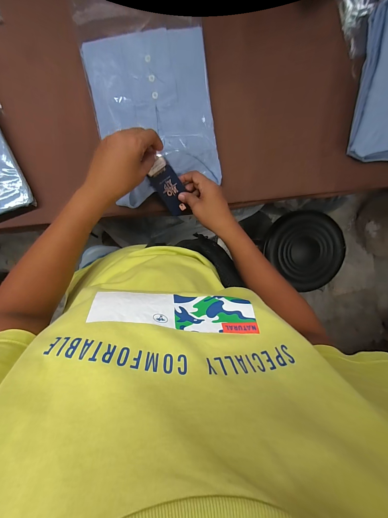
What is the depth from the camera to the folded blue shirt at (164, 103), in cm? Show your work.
Opposite edges: (177, 29), (177, 174)
Actual size across the line of sight ≈ 25.9 cm
Size in pixels = 174 - 29 = 145 px
Focal length ≈ 230 px
Depth = focal length * actual size / size in pixels = 230 * 25.9 / 145 = 41.1 cm
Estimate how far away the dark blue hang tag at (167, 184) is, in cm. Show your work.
Opposite edges: (154, 161), (188, 209)
Actual size across the line of sight ≈ 10.8 cm
Size in pixels = sqrt((188 - 154)^2 + (209 - 161)^2) = 59 px
Depth = focal length * actual size / size in pixels = 230 * 10.8 / 59 = 42.1 cm
